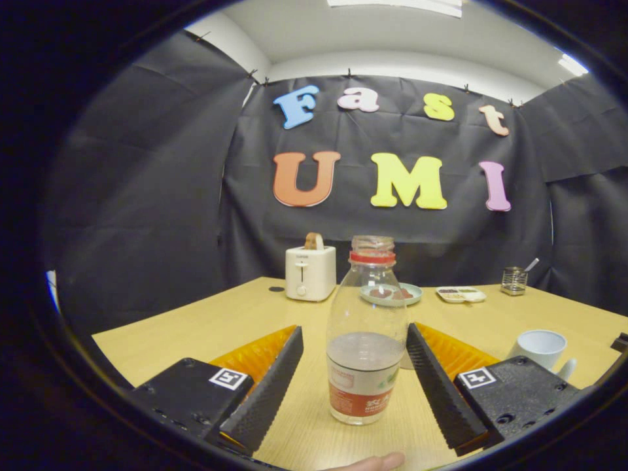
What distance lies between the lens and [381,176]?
87.1cm

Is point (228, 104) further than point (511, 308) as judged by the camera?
Yes

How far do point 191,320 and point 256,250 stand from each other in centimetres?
58.7

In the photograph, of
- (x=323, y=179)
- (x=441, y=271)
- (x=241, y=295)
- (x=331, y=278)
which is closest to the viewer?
(x=241, y=295)

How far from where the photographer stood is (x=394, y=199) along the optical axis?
84.7 cm

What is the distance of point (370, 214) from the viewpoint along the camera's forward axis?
33.78 inches

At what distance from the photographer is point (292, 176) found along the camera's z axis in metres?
0.953

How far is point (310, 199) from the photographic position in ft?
3.020

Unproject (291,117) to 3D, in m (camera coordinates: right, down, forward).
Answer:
(-0.156, -0.736, 1.007)

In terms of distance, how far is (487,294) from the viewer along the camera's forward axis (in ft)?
1.606

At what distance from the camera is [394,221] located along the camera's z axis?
0.832 meters

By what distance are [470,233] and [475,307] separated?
488 millimetres

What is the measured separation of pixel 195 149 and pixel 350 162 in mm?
741

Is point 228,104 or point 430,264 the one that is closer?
point 430,264

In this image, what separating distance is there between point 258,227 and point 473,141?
46.89 inches

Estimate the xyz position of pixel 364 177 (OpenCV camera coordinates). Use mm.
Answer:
(209, -291, 884)

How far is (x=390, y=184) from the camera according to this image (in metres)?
0.858

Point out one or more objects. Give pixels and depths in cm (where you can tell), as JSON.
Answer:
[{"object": "white toaster", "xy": [310, 271], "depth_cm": 57.6}, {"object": "clear plastic bottle", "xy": [366, 333]}, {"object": "small white tray", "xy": [461, 294], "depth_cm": 51.3}, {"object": "plate", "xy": [391, 294]}, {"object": "glass jar", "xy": [513, 280]}, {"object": "pale blue cup", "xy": [542, 348]}]
